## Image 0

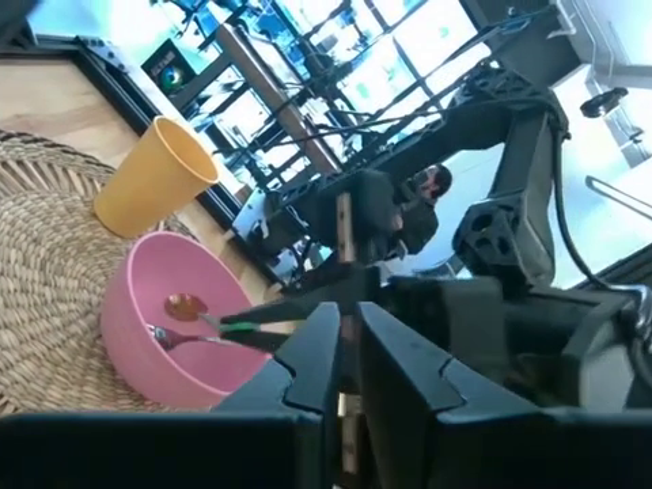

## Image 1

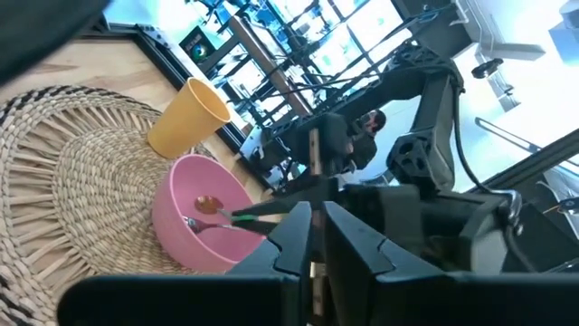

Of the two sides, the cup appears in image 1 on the left.
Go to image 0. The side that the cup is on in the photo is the left.
